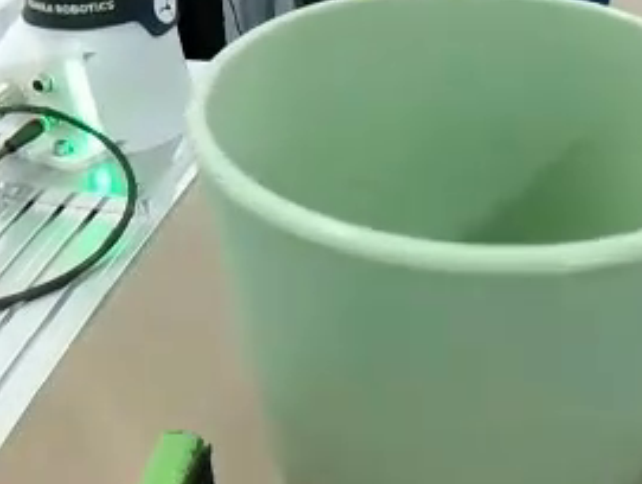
The camera is separated from the pale mint-green tumbler at 484,338 by 97 millimeters.
The camera depth at pixel 441,255 is 93 millimeters.
Out of pixel 171,380 and pixel 437,36, closest to the camera is pixel 437,36.
Checking pixel 624,252 against pixel 100,440, the farther from the camera turns out to be pixel 100,440.
Seen from the camera, of pixel 240,259 and pixel 548,122 the further one is pixel 548,122.
